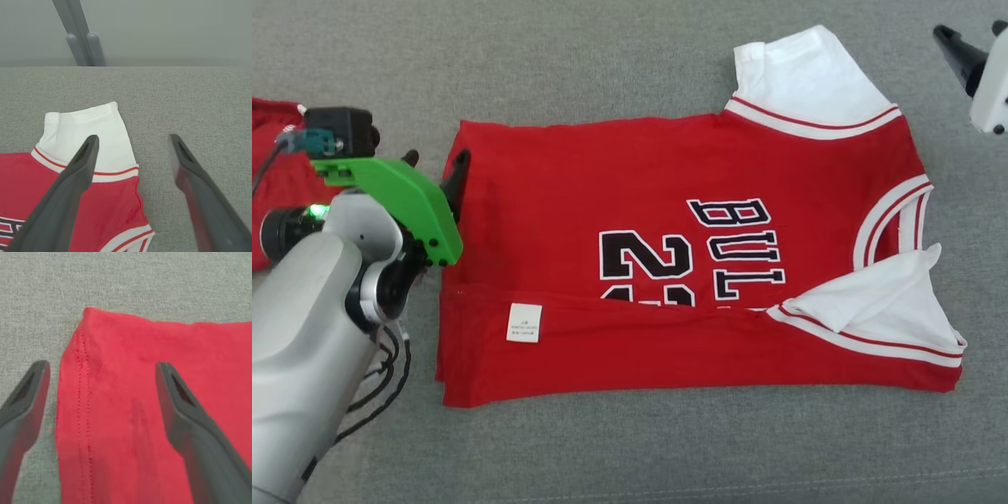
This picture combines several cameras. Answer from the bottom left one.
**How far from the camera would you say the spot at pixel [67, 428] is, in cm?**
15.0 centimetres.

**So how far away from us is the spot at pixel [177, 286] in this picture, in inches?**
8.2 inches.

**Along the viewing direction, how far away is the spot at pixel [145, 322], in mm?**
184 millimetres.

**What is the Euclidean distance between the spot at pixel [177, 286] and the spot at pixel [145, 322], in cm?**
4.8 centimetres.

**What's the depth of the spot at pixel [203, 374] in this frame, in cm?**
18.4 centimetres.

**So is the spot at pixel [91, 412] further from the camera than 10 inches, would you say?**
No.

